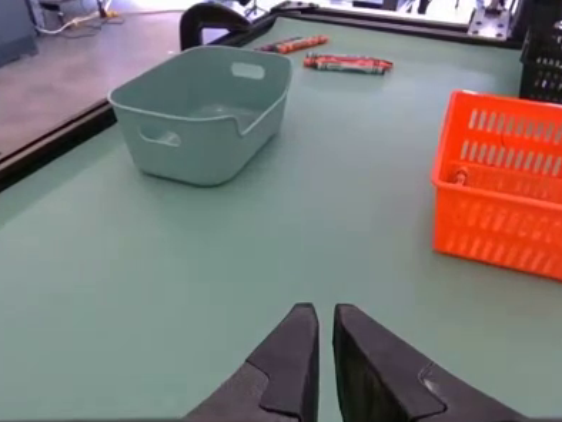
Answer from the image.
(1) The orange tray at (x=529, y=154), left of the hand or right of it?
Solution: Hmm, right.
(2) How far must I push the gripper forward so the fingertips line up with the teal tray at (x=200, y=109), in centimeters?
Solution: The teal tray at (x=200, y=109): 37.9 centimeters.
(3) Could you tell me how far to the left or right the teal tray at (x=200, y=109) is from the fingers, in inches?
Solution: Roughly 3.6 inches to the left for the teal tray at (x=200, y=109).
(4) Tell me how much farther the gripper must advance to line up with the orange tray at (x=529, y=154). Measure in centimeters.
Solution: Approximately 28.1 centimeters.
